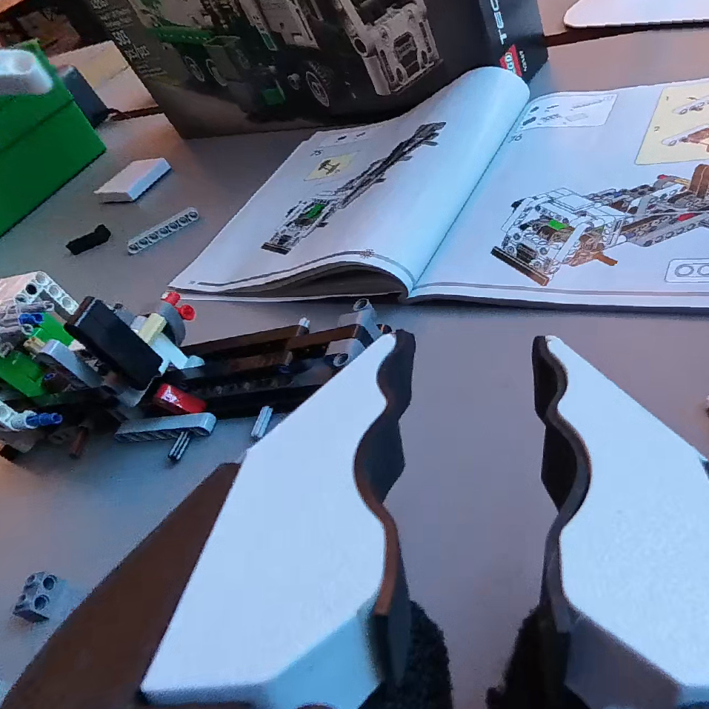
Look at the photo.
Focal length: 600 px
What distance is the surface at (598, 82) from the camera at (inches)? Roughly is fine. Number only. 14
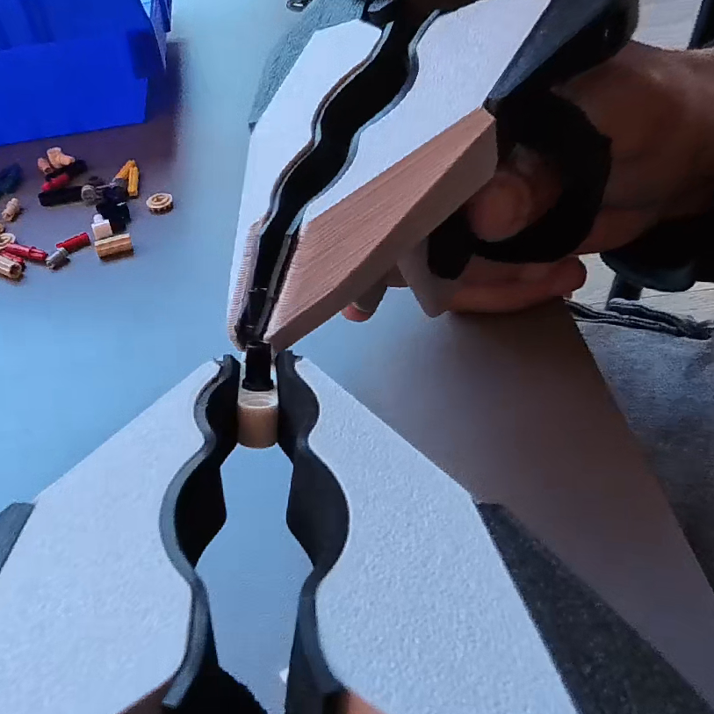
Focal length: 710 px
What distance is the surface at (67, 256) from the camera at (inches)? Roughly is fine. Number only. 12
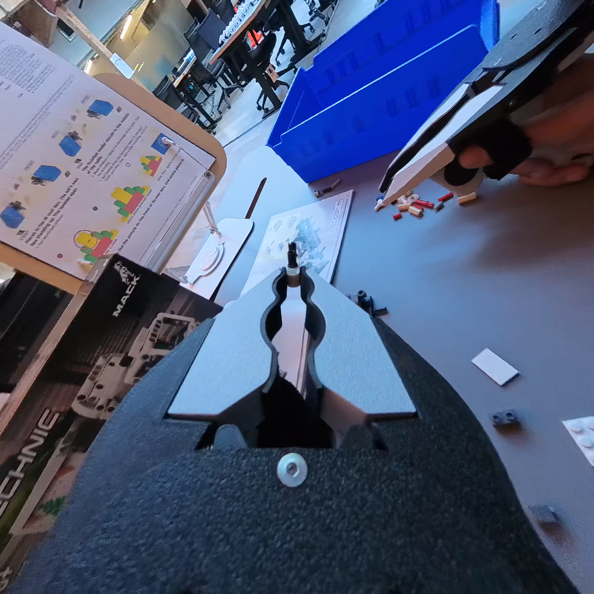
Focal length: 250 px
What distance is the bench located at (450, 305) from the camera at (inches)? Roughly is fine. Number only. 9
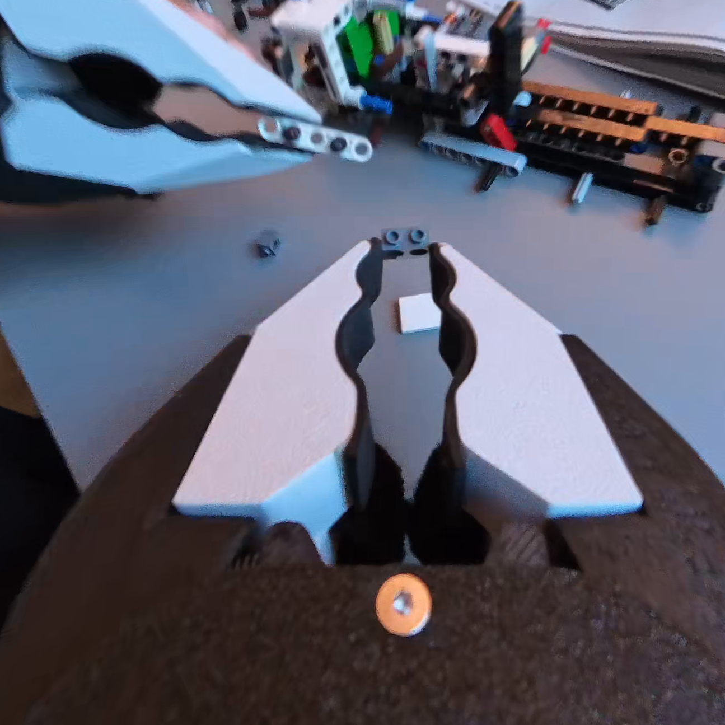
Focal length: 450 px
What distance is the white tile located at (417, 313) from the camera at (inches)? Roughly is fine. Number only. 7
